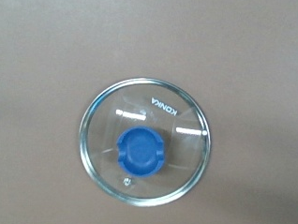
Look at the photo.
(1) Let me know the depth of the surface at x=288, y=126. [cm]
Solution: 46.5 centimeters
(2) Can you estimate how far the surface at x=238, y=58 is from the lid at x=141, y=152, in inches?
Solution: 6.7 inches
